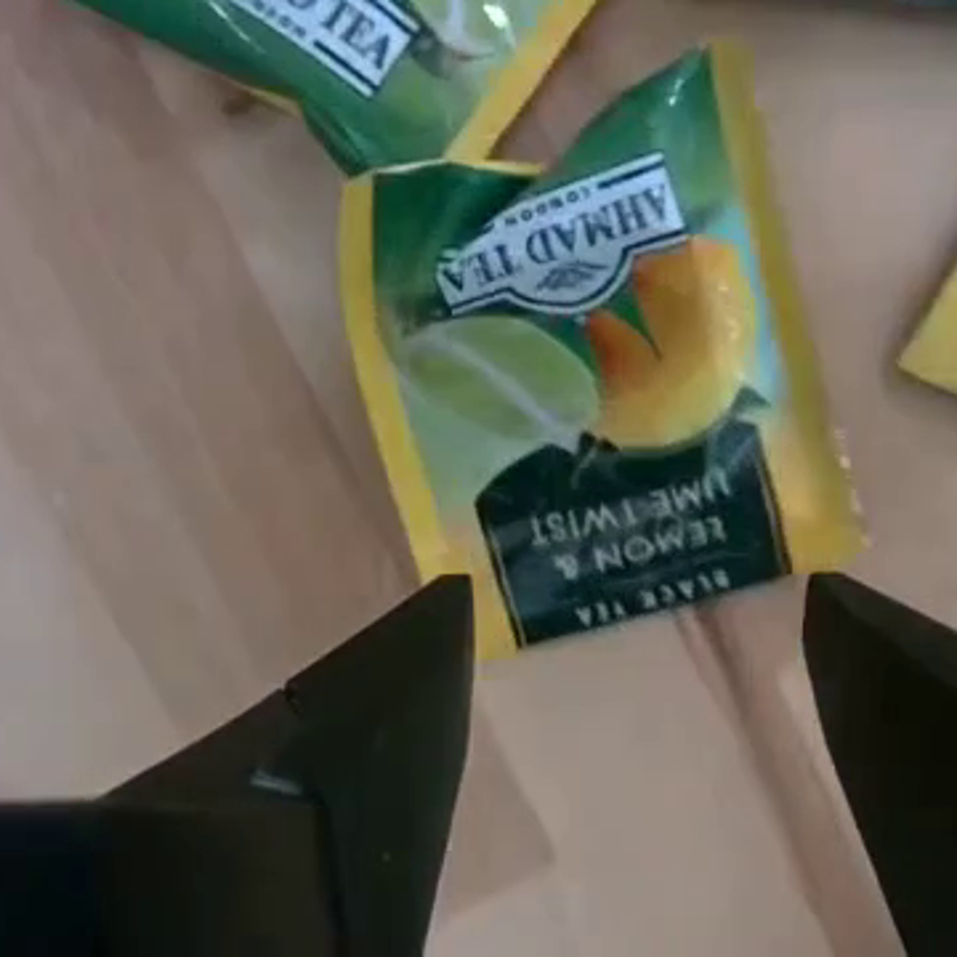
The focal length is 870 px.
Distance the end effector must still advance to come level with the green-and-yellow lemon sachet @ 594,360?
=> about 2.1 centimetres
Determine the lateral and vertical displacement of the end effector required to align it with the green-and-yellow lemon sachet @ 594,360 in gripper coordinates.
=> left: 0.8 centimetres; up: 2.9 centimetres
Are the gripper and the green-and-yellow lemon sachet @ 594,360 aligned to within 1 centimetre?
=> no
